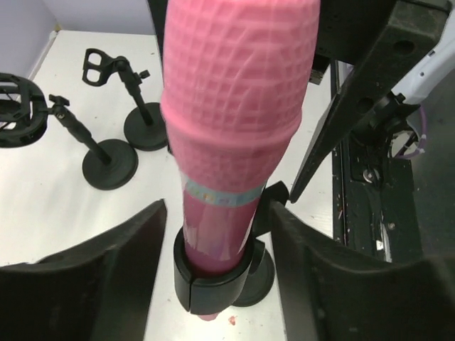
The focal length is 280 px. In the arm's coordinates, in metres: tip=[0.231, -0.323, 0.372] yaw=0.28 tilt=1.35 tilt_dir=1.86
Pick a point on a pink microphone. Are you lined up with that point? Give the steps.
Pink microphone: pixel (239, 56)
Spot straight below the gripper: (217, 208)
Gap right in the image ≈ 0.013 m
Gap up in the image ≈ 0.003 m
Image right, in the arm's axes = (cos(yaw), sin(yaw)) = (cos(0.28), sin(0.28)) = (0.961, 0.276)
Image up, in the arm's axes = (-sin(yaw), cos(yaw)) = (-0.276, 0.961)
Move = gap right × image right + gap up × image up = 0.013 × (0.961, 0.276) + 0.003 × (-0.276, 0.961) = (0.012, 0.006) m
Target = tip + move = (0.231, -0.323) + (0.012, 0.006) = (0.243, -0.317) m
Distance to move = √(0.012² + 0.006²) = 0.013 m
Lined up (within 0.02 m)? 0.013 < 0.02, so yes
